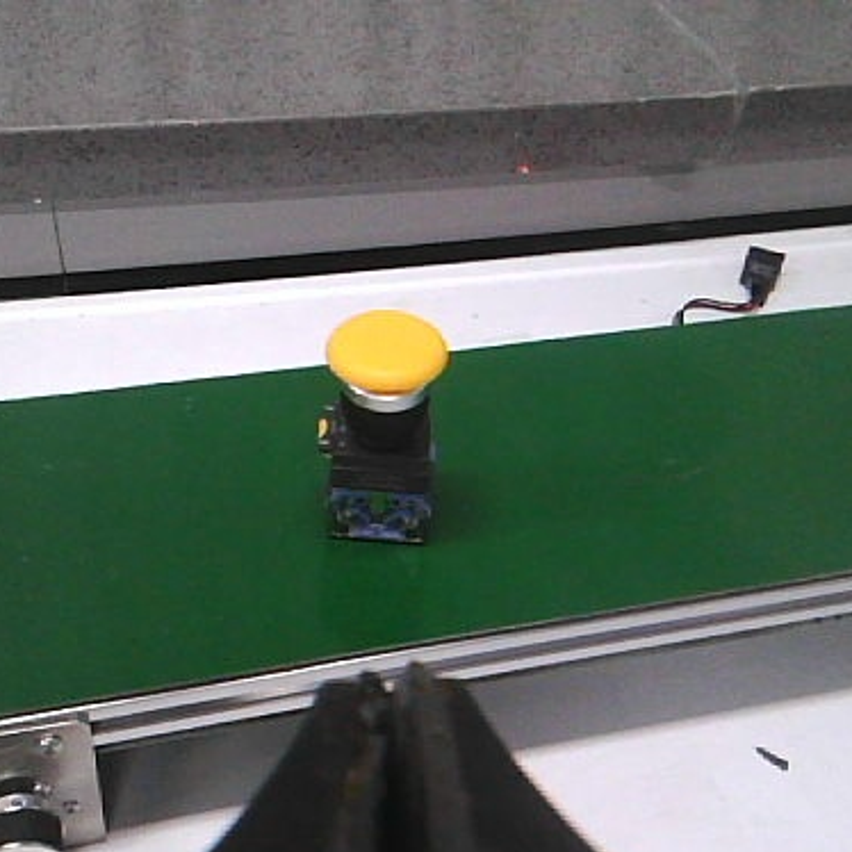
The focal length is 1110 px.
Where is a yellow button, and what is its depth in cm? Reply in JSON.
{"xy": [379, 351], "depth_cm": 33.4}
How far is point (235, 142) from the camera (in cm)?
56.4
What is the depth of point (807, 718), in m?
0.43
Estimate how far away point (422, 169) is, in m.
0.60
